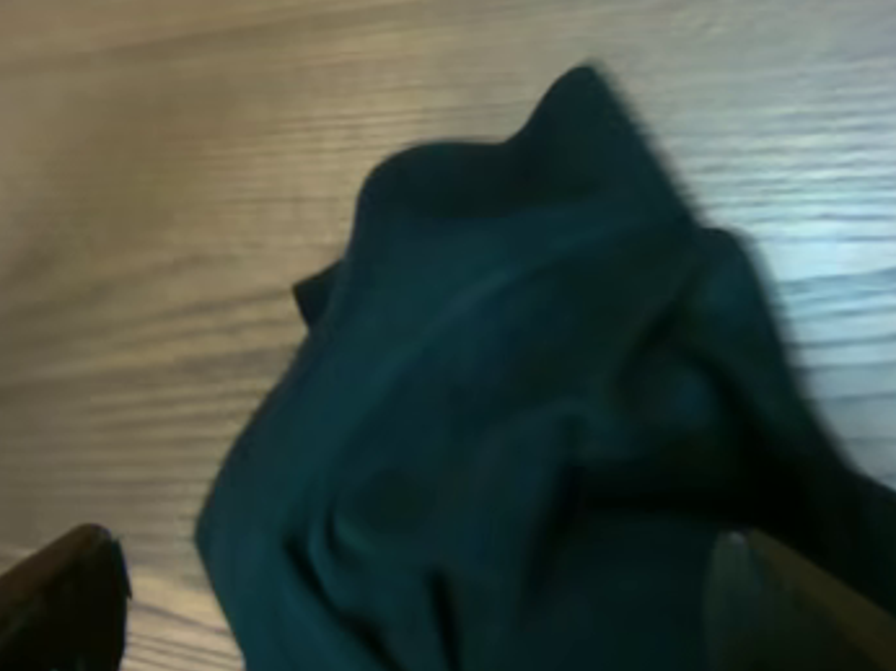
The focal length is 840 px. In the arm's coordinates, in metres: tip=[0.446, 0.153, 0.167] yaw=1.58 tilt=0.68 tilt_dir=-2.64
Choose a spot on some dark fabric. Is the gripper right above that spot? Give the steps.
Dark fabric: pixel (534, 420)
Going straight down, the gripper lands at: (619, 470)
Offset right in the picture ≈ -0.023 m
Offset up in the picture ≈ 0.014 m
Picture right, in the arm's axes = (cos(yaw), sin(yaw)) = (cos(1.58), sin(1.58)) = (-0.009, 1.000)
Picture up, in the arm's axes = (-sin(yaw), cos(yaw)) = (-1.000, -0.009)
Move = offset right × picture right + offset up × picture up = -0.023 × (-0.009, 1.000) + 0.014 × (-1.000, -0.009) = (-0.014, -0.023) m
New position = tip + move = (0.446, 0.153) + (-0.014, -0.023) = (0.432, 0.130) m
Length of the move = √((-0.014)² + (-0.023)²) = 0.027 m
Lined up (within 0.02 m)? 0.027 ≥ 0.02, so no
